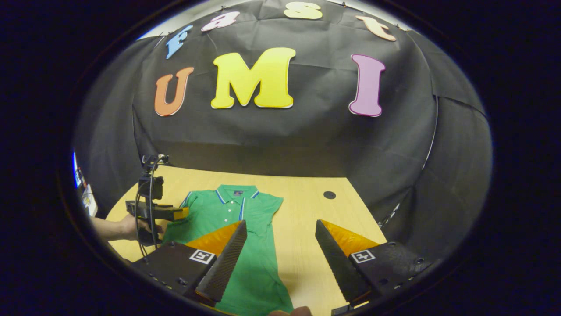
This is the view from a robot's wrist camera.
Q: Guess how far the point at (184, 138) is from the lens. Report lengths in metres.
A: It's about 0.563 m away.
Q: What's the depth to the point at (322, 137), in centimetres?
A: Around 53.3 cm.
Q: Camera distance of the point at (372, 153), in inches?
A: Its depth is about 21.7 in.
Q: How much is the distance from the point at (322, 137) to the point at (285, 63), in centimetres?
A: The distance is about 36.4 cm.
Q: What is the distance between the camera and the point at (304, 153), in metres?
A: The depth is 0.585 m.
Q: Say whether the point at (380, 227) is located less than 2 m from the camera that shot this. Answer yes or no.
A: yes
